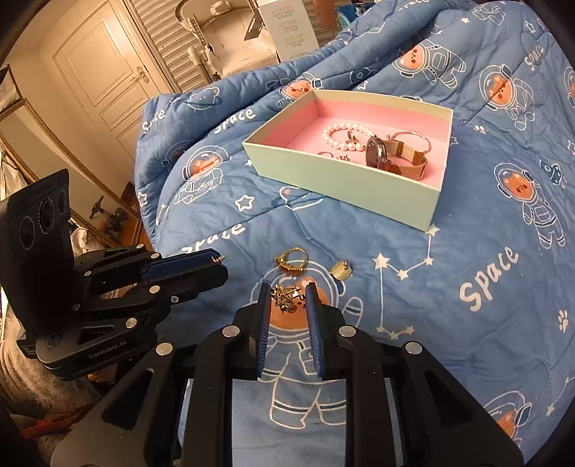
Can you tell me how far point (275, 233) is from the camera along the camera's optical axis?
200mm

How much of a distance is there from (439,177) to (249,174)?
0.219 meters

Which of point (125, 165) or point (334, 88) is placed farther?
point (125, 165)

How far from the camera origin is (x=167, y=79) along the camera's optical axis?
103.6 centimetres

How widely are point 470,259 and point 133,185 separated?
106.63 inches

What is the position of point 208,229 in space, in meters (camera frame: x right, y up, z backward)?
(-0.084, 0.002, -0.227)

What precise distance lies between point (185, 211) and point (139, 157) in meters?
0.208

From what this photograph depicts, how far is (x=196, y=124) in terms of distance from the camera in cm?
31.5

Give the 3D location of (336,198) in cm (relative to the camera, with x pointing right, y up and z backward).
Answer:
(4.7, 3.2, -20.4)

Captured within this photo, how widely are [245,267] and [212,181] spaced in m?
0.138

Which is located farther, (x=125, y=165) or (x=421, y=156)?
(x=125, y=165)

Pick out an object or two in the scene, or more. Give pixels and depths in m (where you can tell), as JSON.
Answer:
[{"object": "small gold ornament", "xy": [286, 298], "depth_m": 0.139}, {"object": "ring", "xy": [293, 260]}, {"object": "thin bangle", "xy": [413, 138]}, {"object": "pearl bracelet", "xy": [340, 137]}, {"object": "wristwatch", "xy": [394, 158]}]

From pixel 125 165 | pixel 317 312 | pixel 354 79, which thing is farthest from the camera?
pixel 125 165

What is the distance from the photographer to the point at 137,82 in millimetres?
1311

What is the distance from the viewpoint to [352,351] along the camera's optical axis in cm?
6.9

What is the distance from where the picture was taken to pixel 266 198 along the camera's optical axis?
0.232m

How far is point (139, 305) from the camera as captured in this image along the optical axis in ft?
0.321

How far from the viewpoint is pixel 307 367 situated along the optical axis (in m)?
0.123
